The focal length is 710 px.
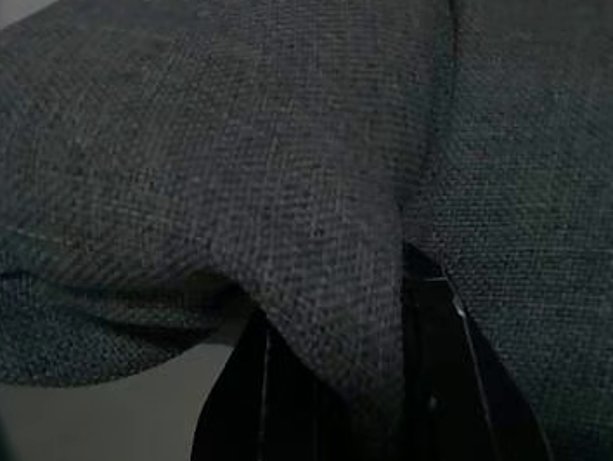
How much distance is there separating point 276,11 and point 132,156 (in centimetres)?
3.6

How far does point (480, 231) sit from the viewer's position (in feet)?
0.357

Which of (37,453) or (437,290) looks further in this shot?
(37,453)

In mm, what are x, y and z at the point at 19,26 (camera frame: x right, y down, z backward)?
(-42, -30, -101)

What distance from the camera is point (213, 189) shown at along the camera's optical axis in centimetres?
7.5

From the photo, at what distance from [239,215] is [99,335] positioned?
33 millimetres

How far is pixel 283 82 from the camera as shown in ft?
0.290

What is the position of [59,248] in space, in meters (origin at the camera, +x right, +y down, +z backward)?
(-0.027, 0.002, -0.079)

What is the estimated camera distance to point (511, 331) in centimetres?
10.3

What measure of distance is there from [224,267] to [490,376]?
0.099ft

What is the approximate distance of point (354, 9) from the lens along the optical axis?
10.6 cm

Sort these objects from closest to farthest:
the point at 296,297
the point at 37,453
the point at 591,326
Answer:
the point at 296,297 → the point at 591,326 → the point at 37,453

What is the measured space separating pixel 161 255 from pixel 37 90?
1.14 inches

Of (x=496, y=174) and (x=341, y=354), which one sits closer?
(x=341, y=354)

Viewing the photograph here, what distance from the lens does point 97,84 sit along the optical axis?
0.281 feet

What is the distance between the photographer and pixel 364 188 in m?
0.082

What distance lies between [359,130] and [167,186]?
0.028 metres

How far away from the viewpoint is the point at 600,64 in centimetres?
11.9

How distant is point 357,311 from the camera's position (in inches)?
2.89

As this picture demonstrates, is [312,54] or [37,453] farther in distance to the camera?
[37,453]

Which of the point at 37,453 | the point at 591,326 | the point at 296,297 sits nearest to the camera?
the point at 296,297

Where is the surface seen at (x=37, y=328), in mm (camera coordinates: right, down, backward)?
(-35, 13, -93)
